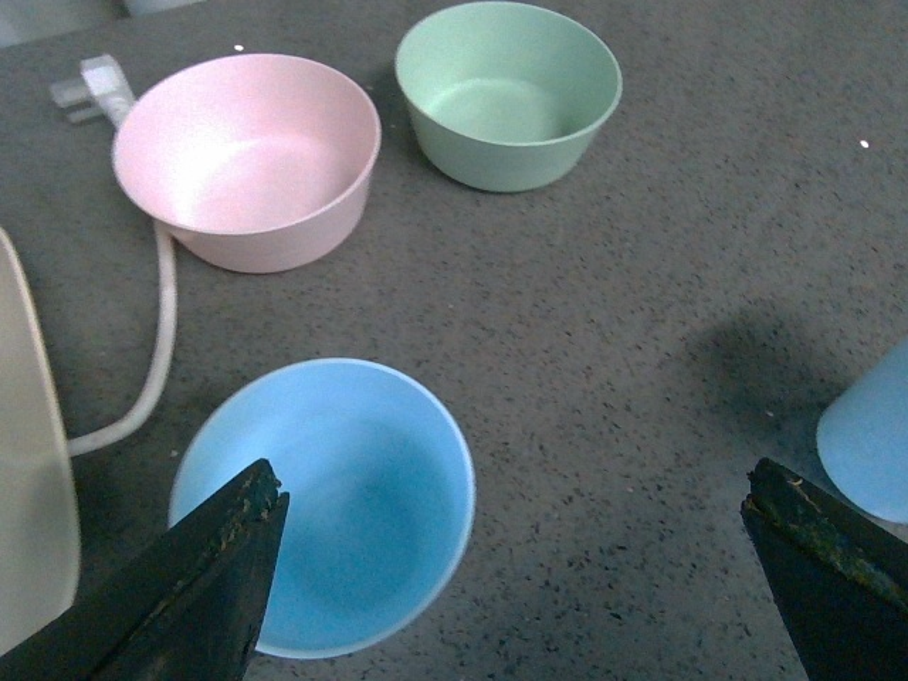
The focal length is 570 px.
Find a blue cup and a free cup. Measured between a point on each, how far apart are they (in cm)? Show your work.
Blue cup: at (342, 559), depth ≈ 21.5 cm
Free cup: at (512, 85), depth ≈ 35.6 cm
Offset across the image ≈ 25.9 cm
Depth offset = 35.6 - 21.5 = 14.1 cm
Straight-line distance = √(offset across the image² + depth offset²) = √(25.9² + 14.1²) = 29.5 cm
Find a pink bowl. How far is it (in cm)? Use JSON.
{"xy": [247, 152], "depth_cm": 31.0}
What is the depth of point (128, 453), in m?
0.230
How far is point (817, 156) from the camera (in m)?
0.345
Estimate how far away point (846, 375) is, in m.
0.268
